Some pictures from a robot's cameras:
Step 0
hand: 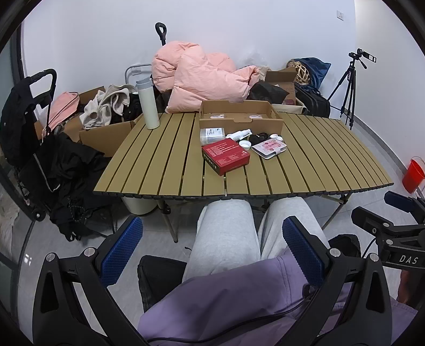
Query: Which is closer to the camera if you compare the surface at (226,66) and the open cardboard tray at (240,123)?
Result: the open cardboard tray at (240,123)
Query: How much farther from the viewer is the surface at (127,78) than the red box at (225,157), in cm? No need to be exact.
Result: It's 58 cm farther away.
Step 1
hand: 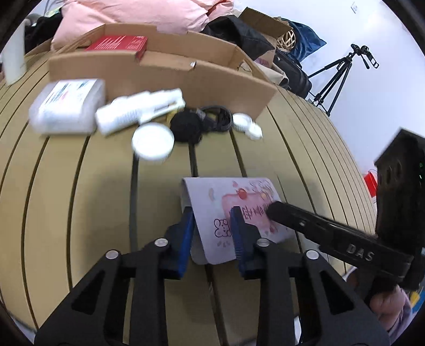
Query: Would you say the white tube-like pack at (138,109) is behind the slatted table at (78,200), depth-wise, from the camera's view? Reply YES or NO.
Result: YES
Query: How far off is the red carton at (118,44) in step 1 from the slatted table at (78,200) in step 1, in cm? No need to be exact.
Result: Somewhere around 26 cm.
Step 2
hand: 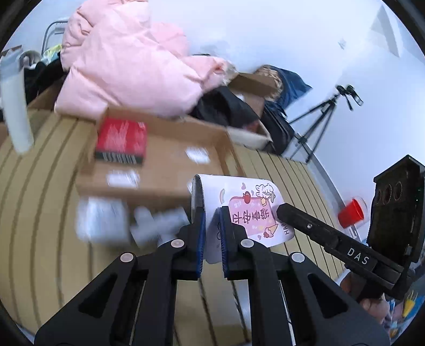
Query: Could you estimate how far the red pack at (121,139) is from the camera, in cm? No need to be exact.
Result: I'd say 29 cm.
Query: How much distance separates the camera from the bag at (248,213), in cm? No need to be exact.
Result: Somewhere near 14 cm.
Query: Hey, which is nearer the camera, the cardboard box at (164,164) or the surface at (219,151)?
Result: Closer: the cardboard box at (164,164)
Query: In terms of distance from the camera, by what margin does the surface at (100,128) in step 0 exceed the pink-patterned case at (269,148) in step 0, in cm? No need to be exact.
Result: That's about 21 cm.
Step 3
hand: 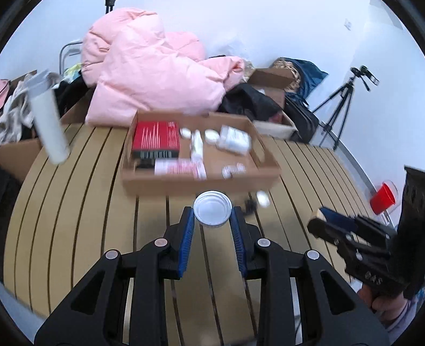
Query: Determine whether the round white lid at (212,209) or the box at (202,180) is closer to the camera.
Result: The round white lid.
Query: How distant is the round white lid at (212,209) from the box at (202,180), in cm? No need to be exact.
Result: It's about 15 cm.
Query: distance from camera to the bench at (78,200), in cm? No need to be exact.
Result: The depth is 24 cm.
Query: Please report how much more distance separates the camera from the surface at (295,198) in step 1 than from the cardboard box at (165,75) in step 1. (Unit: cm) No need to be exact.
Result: 4 cm behind.
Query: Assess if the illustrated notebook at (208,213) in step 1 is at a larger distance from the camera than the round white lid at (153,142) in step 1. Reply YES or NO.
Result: NO
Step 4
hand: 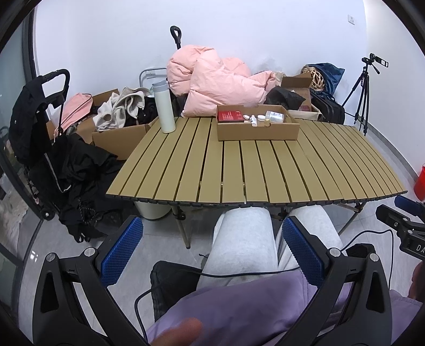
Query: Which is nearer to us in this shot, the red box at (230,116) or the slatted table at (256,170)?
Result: The slatted table is nearer.
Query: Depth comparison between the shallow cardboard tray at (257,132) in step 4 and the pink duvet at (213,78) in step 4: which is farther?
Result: The pink duvet.
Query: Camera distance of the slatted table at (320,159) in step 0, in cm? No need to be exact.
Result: The camera is 49 cm from the slatted table at (320,159) in step 0.
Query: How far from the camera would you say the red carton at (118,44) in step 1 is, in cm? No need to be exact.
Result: Close to 18 cm.
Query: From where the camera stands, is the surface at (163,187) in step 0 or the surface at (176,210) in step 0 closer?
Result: The surface at (163,187) in step 0 is the nearer one.
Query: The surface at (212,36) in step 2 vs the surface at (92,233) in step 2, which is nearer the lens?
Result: the surface at (92,233) in step 2
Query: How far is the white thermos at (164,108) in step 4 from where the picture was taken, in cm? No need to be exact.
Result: I'd estimate 59 cm.
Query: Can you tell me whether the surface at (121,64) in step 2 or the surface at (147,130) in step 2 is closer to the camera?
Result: Should be the surface at (121,64) in step 2.
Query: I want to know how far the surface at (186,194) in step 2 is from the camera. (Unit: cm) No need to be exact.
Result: Maybe 26 cm.
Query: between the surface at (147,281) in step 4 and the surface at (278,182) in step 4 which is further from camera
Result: The surface at (147,281) in step 4, it's more distant.
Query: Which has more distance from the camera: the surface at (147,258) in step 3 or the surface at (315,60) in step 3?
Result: The surface at (315,60) in step 3 is the more distant one.
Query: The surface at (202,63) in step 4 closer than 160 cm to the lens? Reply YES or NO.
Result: YES
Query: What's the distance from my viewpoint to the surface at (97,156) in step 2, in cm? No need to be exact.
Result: Looks like 26 cm.
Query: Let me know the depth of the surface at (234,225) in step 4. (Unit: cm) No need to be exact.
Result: Maybe 34 cm.
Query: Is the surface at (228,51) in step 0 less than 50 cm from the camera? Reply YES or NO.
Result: NO
